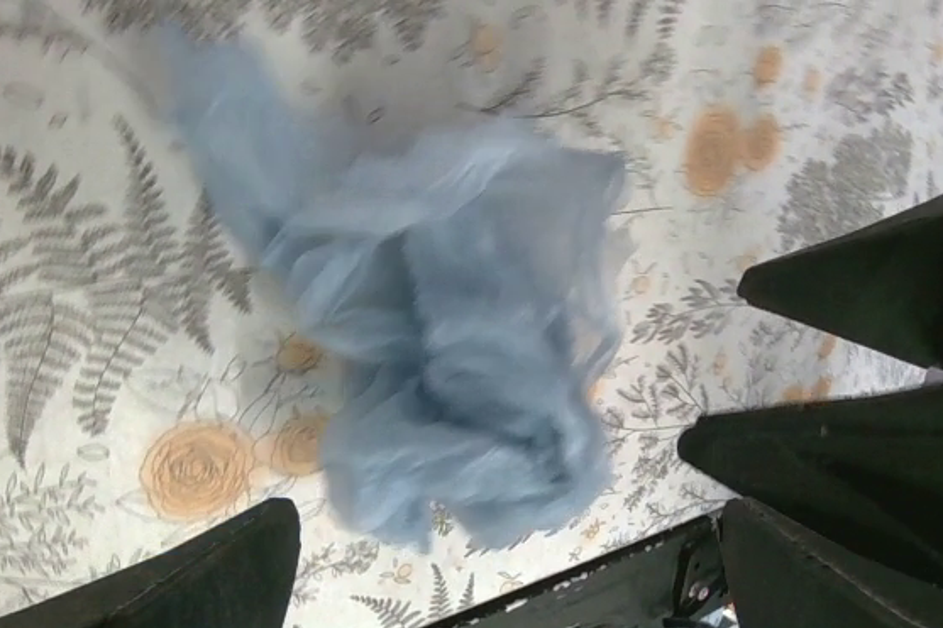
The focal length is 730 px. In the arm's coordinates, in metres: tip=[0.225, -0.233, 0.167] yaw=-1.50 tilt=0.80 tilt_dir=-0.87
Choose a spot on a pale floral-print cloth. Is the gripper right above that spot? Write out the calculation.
Pale floral-print cloth: at (68, 393)
Going straight down, the gripper lands at: (241, 327)
Offset right in the picture ≈ -0.057 m
Offset up in the picture ≈ -0.011 m
Picture right, in the arm's axes = (cos(yaw), sin(yaw)) = (cos(-1.50), sin(-1.50)) = (0.071, -0.997)
Picture up, in the arm's axes = (-sin(yaw), cos(yaw)) = (0.997, 0.071)
Move = offset right × picture right + offset up × picture up = -0.057 × (0.071, -0.997) + (-0.011) × (0.997, 0.071) = (-0.015, 0.056) m
Target = tip + move = (0.225, -0.233) + (-0.015, 0.056) = (0.210, -0.177) m
Length of the move = √((-0.015)² + 0.056²) = 0.058 m
Lined up (within 0.02 m)? 0.058 ≥ 0.02, so no
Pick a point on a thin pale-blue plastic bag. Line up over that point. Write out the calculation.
Thin pale-blue plastic bag: at (427, 244)
Going straight down, the gripper lands at: (241, 327)
Offset right in the picture ≈ 0.040 m
Offset up in the picture ≈ 0.033 m
Picture right, in the arm's axes = (cos(yaw), sin(yaw)) = (cos(-1.50), sin(-1.50)) = (0.071, -0.997)
Picture up, in the arm's axes = (-sin(yaw), cos(yaw)) = (0.997, 0.071)
Move = offset right × picture right + offset up × picture up = 0.040 × (0.071, -0.997) + 0.033 × (0.997, 0.071) = (0.036, -0.038) m
Target = tip + move = (0.225, -0.233) + (0.036, -0.038) = (0.261, -0.271) m
Length of the move = √(0.036² + (-0.038)²) = 0.052 m
Lined up to begin with (within 0.02 m)? 0.052 ≥ 0.02, so no
